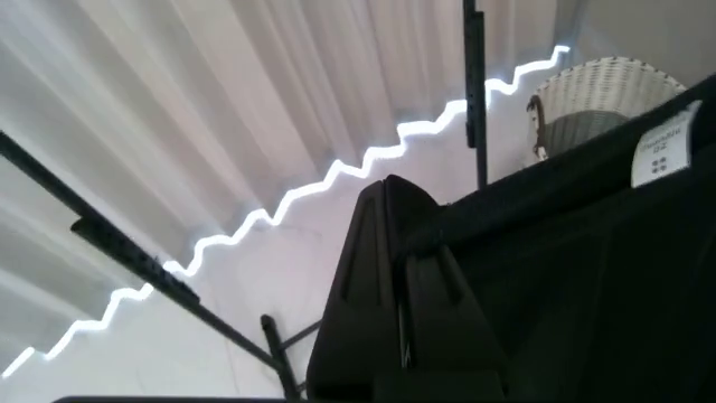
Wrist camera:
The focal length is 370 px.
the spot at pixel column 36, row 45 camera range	89.0 cm.
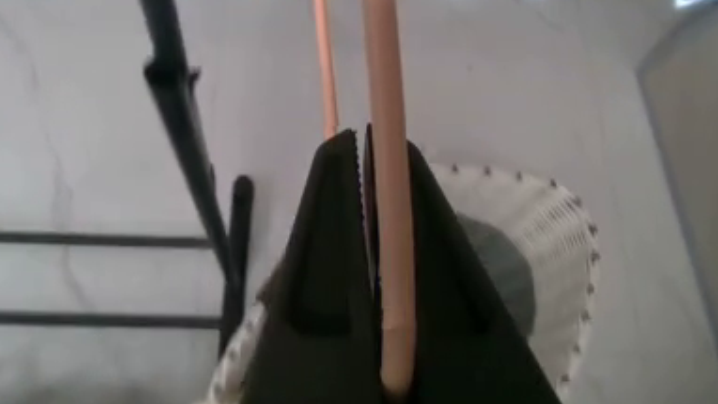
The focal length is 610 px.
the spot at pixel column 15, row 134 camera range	111.5 cm.
